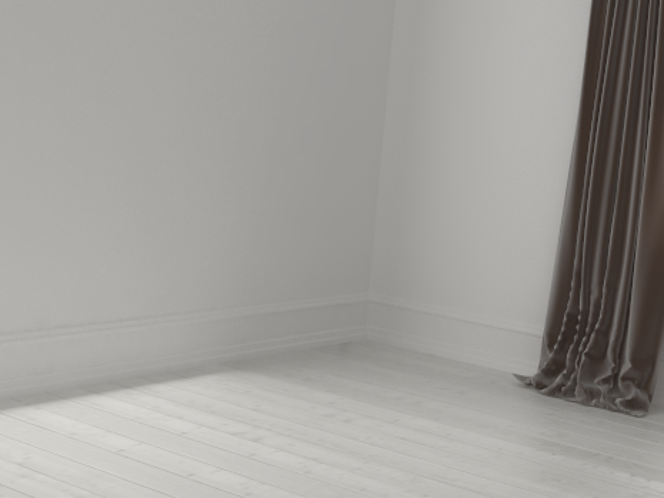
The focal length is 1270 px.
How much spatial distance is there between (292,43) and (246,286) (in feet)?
3.31

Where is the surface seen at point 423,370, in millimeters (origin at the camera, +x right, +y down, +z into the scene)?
(378, 498, 5268)

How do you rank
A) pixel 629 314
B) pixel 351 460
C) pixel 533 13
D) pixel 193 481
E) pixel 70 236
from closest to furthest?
pixel 193 481
pixel 351 460
pixel 70 236
pixel 629 314
pixel 533 13

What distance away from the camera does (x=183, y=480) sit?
11.7 ft

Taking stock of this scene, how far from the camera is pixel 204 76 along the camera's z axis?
4786 mm

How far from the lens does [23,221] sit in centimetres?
422

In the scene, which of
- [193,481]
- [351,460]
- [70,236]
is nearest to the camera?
[193,481]

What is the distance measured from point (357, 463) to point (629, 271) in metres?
1.58

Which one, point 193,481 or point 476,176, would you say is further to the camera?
point 476,176

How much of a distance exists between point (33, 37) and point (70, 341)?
3.49ft

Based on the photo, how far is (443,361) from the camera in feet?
18.0

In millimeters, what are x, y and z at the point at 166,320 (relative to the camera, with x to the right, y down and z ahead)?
(-622, 266, 4808)

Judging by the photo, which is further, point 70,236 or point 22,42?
point 70,236

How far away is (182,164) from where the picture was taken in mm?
4761

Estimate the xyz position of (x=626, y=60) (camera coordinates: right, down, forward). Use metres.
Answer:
(1.15, -0.73, 4.87)

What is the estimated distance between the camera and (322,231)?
217 inches

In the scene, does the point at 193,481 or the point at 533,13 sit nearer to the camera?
the point at 193,481

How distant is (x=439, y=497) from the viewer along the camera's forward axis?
3.60m

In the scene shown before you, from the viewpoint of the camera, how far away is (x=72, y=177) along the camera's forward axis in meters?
4.35

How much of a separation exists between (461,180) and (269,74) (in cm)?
101

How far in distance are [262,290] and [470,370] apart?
37.0 inches

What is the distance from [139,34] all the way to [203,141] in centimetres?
53

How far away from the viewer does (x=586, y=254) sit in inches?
197
